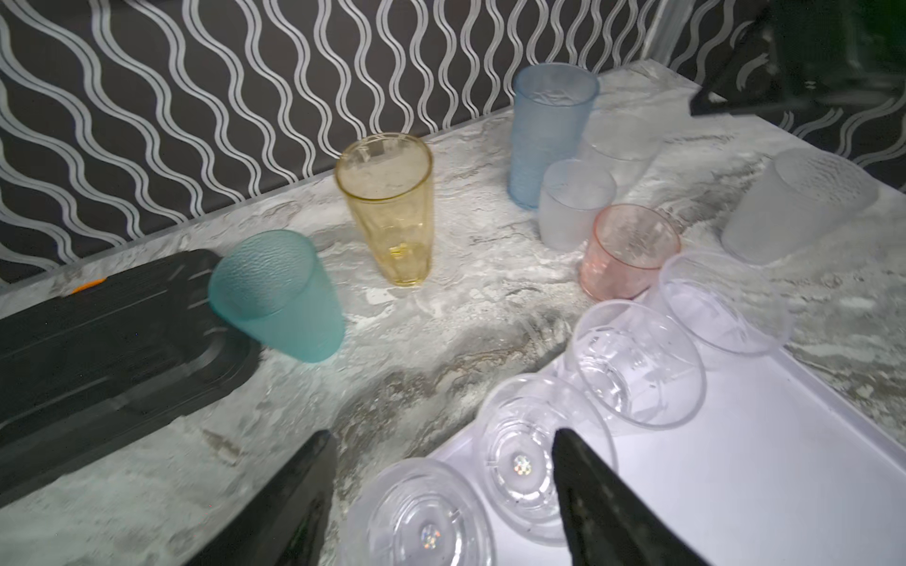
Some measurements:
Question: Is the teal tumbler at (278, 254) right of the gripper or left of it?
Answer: I'm going with left.

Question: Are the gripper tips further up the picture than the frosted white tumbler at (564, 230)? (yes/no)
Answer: No.

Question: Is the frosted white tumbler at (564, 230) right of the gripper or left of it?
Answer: I'm going with right.

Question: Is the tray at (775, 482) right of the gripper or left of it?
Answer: I'm going with right.

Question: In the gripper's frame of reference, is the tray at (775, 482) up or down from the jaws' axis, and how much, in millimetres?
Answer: The TCP, moving up or down in the gripper frame to center on the tray at (775, 482), needs to go 162 millimetres down.

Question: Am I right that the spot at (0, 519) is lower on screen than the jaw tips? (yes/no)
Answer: Yes.

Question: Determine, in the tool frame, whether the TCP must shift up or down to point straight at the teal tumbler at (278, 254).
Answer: For pointing at the teal tumbler at (278, 254), the required vertical shift in the gripper's frame is down.

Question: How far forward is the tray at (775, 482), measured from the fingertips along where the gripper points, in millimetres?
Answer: About 86 millimetres along the axis.

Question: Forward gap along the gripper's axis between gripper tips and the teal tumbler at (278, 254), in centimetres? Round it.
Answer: Something like 18 centimetres.

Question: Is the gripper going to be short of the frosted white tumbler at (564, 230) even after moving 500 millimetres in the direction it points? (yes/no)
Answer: No.

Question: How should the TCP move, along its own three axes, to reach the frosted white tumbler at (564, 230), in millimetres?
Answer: Move 127 millimetres to the right, 33 millimetres down and 259 millimetres forward.

